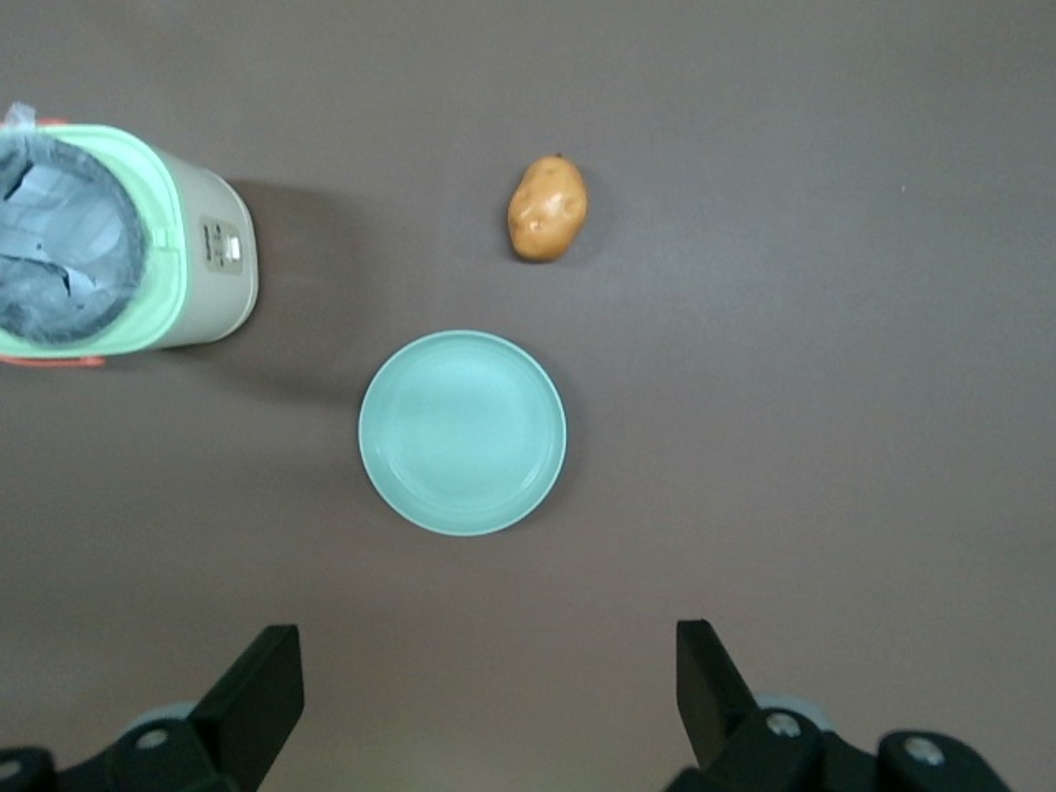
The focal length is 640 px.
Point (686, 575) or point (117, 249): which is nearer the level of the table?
point (686, 575)
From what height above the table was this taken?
0.620 m
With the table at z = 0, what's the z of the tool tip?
0.473 m
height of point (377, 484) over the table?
0.019 m
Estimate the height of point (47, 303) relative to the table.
0.165 m
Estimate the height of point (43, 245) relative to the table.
0.154 m
